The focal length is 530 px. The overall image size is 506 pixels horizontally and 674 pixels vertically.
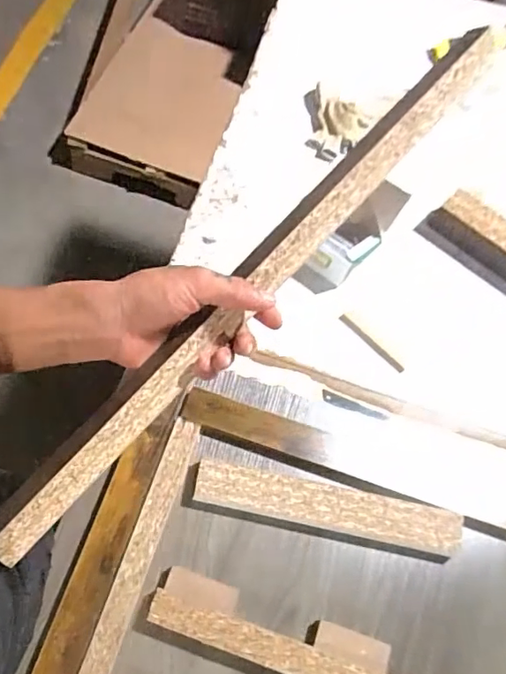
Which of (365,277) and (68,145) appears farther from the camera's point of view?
(68,145)

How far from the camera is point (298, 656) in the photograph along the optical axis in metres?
0.519

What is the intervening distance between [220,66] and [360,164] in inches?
68.80

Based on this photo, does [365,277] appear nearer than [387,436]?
No

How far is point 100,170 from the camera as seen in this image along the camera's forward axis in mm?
1817

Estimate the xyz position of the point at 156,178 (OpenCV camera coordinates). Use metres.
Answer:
(-0.332, -0.470, 1.829)

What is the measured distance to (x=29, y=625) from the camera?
0.462m

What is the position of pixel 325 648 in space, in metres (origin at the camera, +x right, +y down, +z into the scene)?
(0.079, 0.338, 0.529)

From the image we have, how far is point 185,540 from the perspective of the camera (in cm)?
59.0

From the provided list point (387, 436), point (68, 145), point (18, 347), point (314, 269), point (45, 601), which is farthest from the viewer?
point (68, 145)

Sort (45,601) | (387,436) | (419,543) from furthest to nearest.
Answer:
(387,436), (419,543), (45,601)

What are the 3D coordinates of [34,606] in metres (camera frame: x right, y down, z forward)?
(-0.229, 0.284, 0.476)

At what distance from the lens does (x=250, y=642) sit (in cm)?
51.4

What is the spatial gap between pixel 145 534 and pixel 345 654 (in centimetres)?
25.2

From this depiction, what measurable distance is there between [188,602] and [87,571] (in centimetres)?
11.9

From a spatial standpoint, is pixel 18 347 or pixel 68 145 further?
pixel 68 145

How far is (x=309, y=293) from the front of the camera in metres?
0.805

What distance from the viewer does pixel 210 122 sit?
2.026 metres

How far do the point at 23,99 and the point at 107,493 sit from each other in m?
1.677

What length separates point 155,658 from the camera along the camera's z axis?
0.506 m

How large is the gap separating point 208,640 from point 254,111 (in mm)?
791

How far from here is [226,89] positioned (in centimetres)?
202.6

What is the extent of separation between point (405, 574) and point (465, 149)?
658mm
